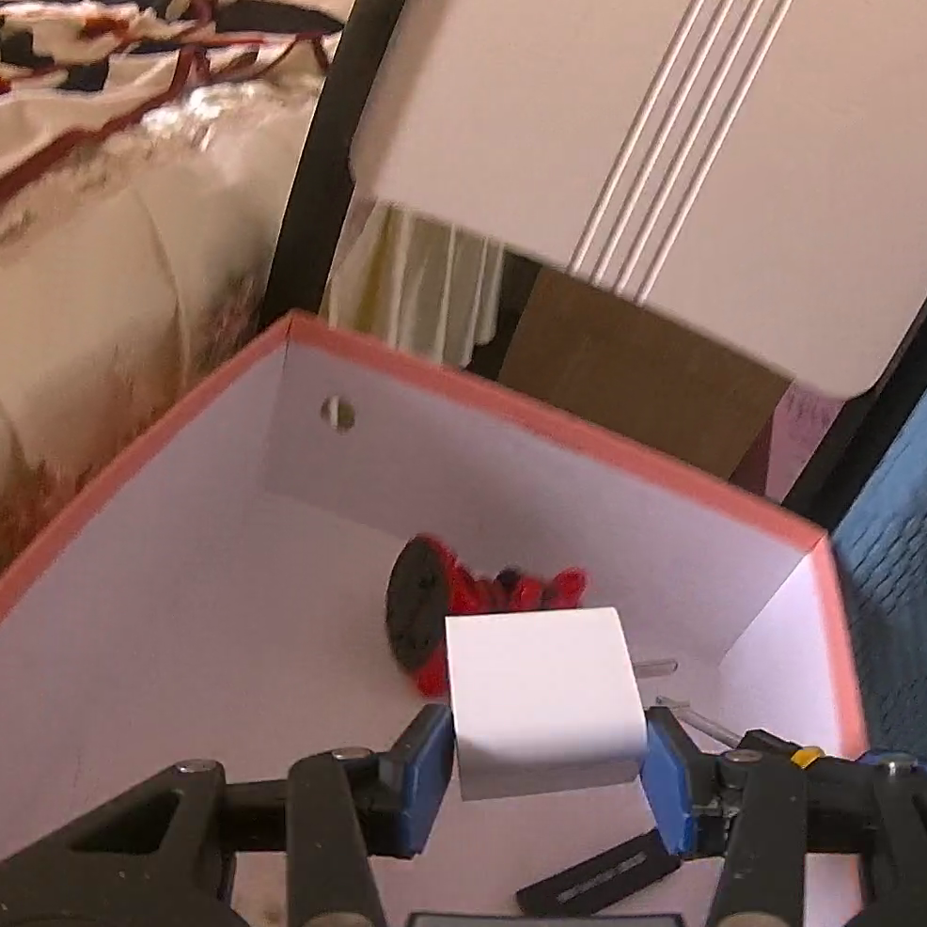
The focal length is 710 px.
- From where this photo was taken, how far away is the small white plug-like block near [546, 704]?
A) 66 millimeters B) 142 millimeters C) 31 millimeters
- B
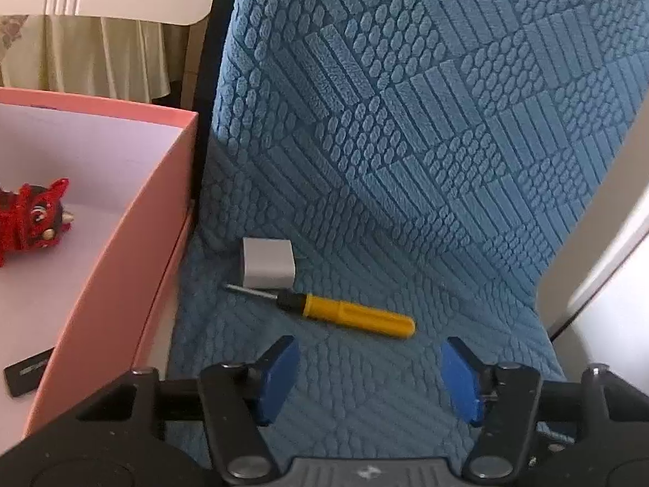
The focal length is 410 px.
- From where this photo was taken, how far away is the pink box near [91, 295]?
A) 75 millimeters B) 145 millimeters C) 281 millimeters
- B
